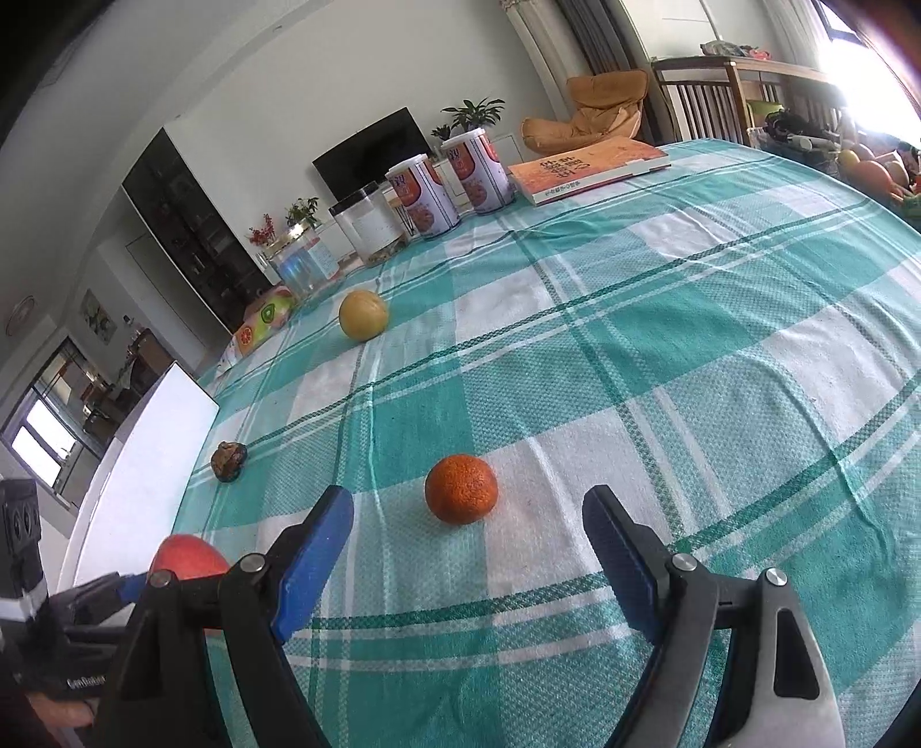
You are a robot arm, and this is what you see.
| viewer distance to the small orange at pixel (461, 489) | 142 mm. |
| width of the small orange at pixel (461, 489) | 32 mm. |
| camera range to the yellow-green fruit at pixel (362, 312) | 311 mm. |
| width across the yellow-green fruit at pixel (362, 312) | 48 mm. |
